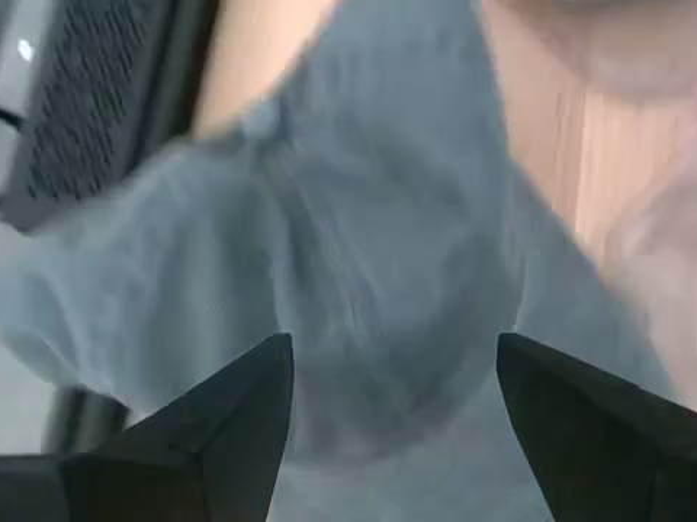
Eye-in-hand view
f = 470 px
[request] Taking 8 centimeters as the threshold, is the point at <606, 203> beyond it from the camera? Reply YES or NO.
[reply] YES
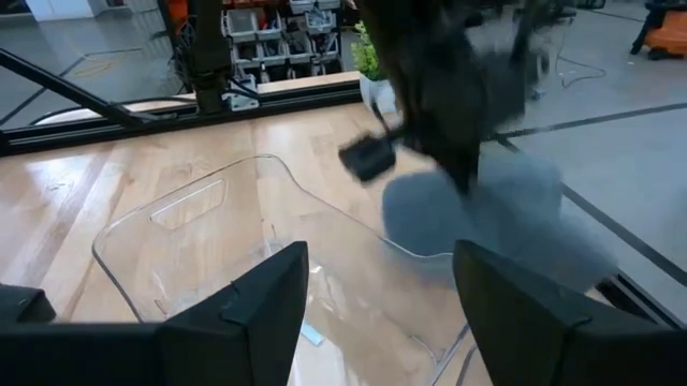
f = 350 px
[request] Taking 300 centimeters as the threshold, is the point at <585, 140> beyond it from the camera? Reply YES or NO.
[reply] NO
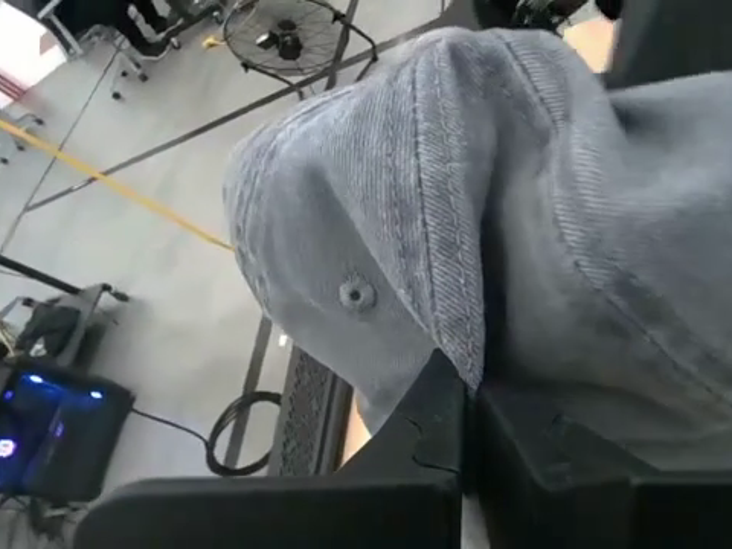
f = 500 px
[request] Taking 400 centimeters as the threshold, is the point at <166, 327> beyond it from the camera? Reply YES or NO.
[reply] NO
